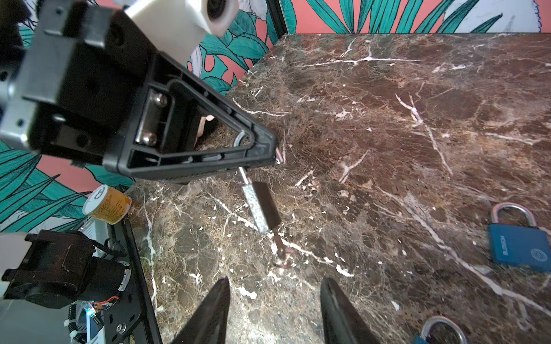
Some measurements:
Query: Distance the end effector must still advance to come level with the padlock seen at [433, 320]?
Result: Approx. 1.7 inches.
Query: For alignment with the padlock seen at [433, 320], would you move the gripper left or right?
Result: Confirmed: right.
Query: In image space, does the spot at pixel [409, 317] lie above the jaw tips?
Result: No.
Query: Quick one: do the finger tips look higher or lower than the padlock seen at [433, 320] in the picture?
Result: In the picture, the finger tips appear higher than the padlock seen at [433, 320].
